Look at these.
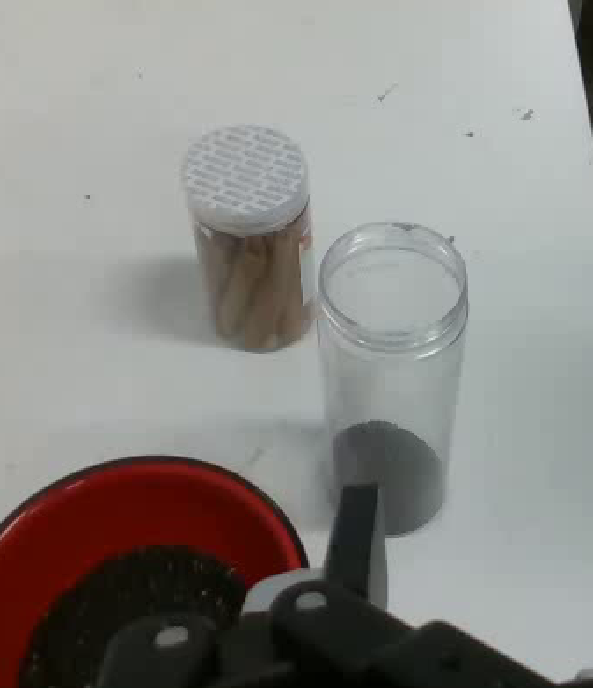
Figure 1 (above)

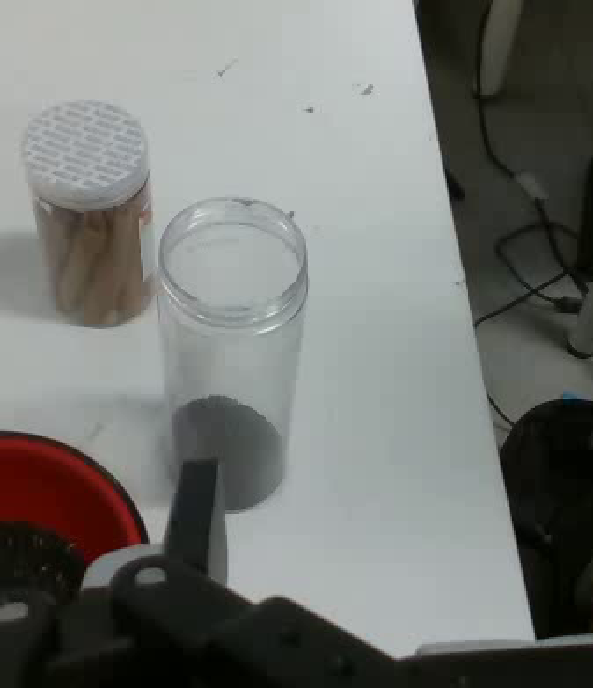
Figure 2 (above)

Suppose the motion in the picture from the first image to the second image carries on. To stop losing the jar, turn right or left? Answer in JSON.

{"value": "left"}

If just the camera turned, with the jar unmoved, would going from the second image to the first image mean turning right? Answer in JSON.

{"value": "no"}

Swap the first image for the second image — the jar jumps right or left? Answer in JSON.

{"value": "left"}

